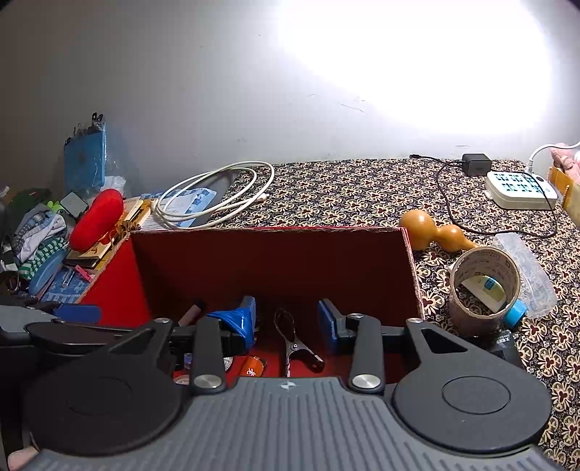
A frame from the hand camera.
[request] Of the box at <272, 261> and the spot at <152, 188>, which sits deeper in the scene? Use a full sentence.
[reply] Out of the box at <272, 261> and the spot at <152, 188>, the one further from the camera is the spot at <152, 188>.
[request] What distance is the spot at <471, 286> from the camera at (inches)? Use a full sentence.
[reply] The spot at <471, 286> lies at roughly 10.7 in from the camera.
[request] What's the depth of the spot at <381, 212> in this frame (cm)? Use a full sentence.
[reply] Relative to the camera, the spot at <381, 212> sits at a depth of 44.1 cm.
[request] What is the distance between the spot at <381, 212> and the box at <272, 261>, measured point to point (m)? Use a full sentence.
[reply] The distance from the spot at <381, 212> to the box at <272, 261> is 0.259 m.
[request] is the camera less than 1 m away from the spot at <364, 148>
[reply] Yes
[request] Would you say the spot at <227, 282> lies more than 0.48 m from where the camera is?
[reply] No
